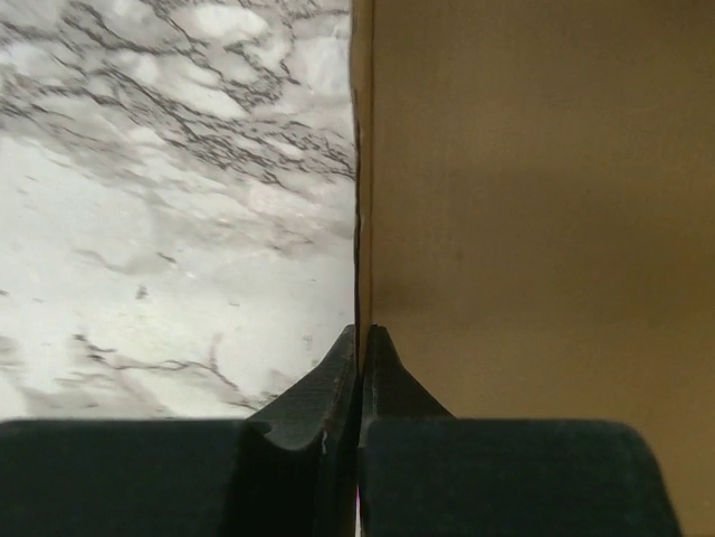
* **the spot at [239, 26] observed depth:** 14 cm
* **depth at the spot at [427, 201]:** 16 cm
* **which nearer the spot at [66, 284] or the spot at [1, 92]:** the spot at [1, 92]
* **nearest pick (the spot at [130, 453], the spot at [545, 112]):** the spot at [130, 453]
